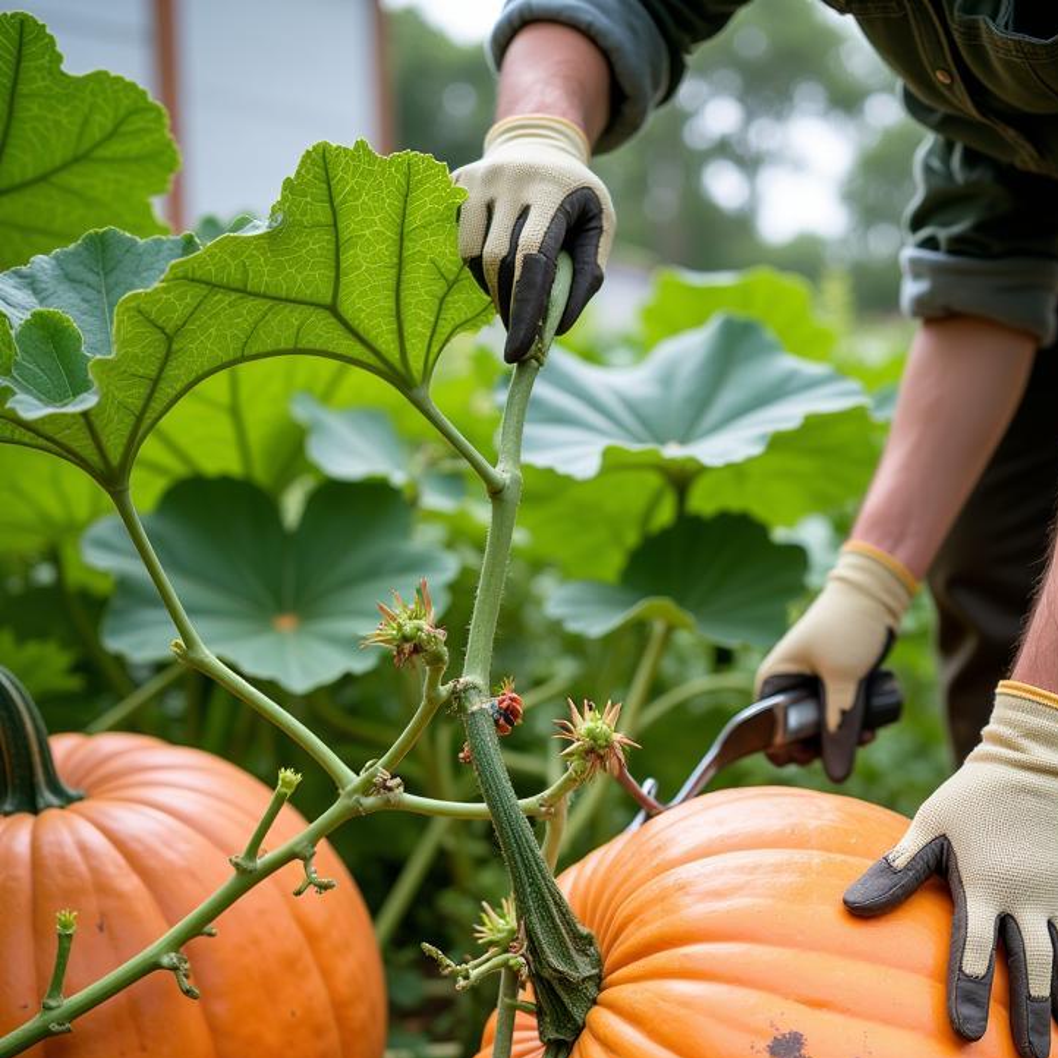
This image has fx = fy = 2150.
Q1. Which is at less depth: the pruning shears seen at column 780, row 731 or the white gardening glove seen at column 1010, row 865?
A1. That would be the white gardening glove.

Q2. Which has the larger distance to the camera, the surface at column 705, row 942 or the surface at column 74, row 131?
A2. That's the surface at column 74, row 131.

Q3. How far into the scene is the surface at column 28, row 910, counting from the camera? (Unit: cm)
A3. That's 135 cm.

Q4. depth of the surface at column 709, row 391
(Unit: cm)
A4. Looks like 191 cm.

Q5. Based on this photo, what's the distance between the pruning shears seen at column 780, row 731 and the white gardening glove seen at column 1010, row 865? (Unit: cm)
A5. roughly 33 cm

